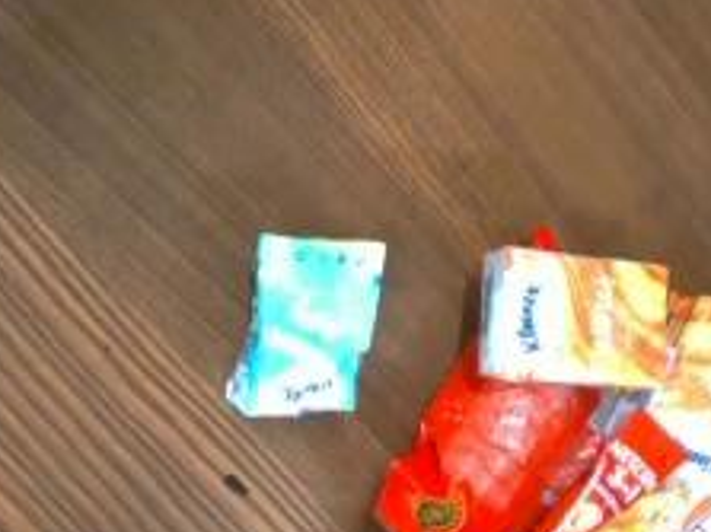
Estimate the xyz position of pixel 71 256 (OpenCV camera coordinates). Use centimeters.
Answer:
(-10.9, -0.4, 39.4)

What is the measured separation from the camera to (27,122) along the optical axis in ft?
1.257

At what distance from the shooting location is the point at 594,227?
1.582 ft

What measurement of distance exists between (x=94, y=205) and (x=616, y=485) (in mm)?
241

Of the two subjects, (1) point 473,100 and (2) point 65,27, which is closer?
(2) point 65,27

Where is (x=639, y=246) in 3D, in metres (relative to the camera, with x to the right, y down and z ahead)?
(0.133, -0.009, 0.492)

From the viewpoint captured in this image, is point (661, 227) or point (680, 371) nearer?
point (680, 371)

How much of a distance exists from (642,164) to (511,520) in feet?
0.577

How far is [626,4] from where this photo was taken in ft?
1.565

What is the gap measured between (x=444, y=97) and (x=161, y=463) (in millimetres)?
195

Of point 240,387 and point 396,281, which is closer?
point 240,387

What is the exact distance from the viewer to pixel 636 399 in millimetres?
436

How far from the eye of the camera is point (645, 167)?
1.606 feet

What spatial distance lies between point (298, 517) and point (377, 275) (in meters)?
0.114

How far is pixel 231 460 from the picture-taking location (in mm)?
426

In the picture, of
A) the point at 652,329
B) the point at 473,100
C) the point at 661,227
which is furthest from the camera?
the point at 661,227

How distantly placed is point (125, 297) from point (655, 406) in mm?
223

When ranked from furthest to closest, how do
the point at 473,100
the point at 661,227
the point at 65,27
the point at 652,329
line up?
1. the point at 661,227
2. the point at 473,100
3. the point at 652,329
4. the point at 65,27

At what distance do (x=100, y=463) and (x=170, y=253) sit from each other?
88 millimetres

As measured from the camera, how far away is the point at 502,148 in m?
0.460

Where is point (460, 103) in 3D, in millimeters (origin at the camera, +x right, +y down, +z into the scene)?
(45, -70, 450)

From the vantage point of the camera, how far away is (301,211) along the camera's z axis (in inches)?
16.83

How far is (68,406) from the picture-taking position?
15.71 inches
